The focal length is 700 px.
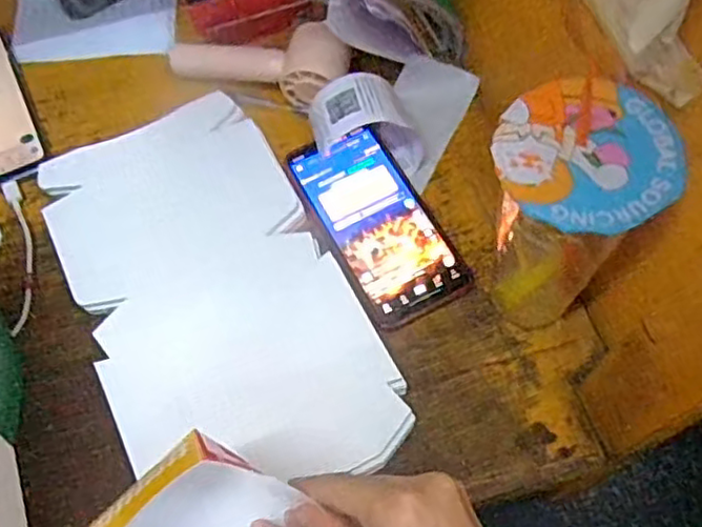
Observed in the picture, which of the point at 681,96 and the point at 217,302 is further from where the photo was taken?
the point at 217,302

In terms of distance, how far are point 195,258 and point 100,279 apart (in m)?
0.071

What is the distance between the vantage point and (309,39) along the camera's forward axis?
0.553m

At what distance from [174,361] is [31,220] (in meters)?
0.178

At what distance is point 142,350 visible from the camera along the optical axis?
0.487 metres

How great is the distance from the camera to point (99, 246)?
0.526 m

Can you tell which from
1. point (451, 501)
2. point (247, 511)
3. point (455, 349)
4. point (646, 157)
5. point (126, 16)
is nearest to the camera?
point (451, 501)

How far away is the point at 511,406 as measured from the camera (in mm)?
471

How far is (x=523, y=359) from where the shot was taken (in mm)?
486

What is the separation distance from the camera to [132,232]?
0.531 meters

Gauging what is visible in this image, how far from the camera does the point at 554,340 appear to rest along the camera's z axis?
490 millimetres

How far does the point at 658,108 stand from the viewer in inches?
13.88

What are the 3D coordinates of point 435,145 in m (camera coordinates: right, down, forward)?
(0.067, -0.094, 0.558)

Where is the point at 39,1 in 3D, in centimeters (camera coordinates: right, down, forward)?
(-28.6, -24.0, 64.2)

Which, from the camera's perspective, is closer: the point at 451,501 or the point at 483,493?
the point at 451,501

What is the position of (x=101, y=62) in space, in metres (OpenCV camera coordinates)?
(-0.216, -0.174, 0.605)

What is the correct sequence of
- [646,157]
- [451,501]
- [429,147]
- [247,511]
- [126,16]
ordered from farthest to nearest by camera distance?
[126,16] → [429,147] → [247,511] → [646,157] → [451,501]

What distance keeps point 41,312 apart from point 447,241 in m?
0.311

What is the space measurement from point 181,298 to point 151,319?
0.026 meters

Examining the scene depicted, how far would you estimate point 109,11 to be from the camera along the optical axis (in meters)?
0.629

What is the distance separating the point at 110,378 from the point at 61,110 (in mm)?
249

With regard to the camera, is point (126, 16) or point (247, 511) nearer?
point (247, 511)

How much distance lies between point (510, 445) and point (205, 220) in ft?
0.908
